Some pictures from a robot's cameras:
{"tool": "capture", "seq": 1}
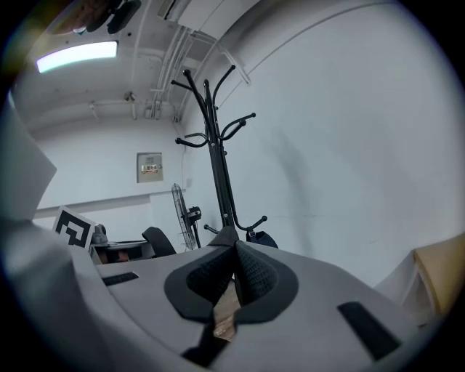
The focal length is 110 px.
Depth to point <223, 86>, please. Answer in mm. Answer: 1069
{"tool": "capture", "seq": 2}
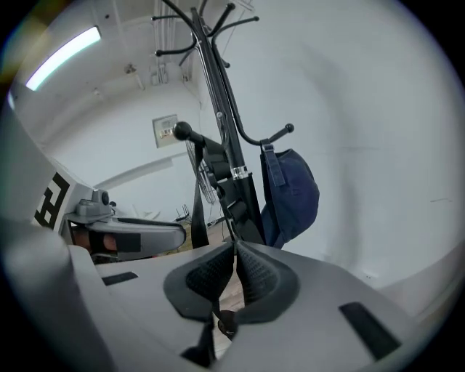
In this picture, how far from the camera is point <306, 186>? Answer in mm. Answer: 185
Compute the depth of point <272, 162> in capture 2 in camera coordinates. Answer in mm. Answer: 196
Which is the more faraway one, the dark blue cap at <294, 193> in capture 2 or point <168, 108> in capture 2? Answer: point <168, 108> in capture 2
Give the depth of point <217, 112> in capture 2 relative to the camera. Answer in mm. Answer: 198
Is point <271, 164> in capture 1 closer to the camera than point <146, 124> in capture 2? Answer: Yes.
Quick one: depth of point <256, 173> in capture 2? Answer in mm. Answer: 1011
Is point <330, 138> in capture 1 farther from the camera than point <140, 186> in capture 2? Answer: No.
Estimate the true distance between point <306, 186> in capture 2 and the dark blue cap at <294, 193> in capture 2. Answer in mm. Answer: 30
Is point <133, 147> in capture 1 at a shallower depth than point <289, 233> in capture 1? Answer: No.
